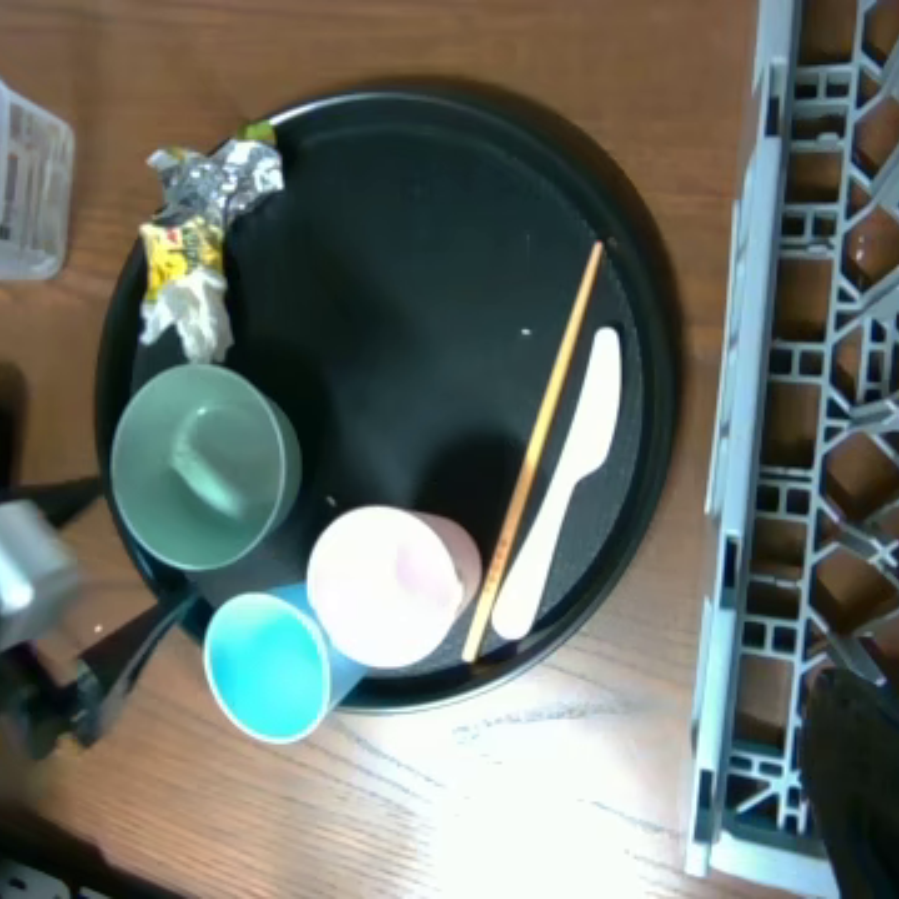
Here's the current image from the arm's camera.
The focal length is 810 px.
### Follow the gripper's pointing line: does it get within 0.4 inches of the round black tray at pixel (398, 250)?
No

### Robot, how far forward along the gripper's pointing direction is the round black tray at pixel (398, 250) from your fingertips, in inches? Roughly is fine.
~16 inches

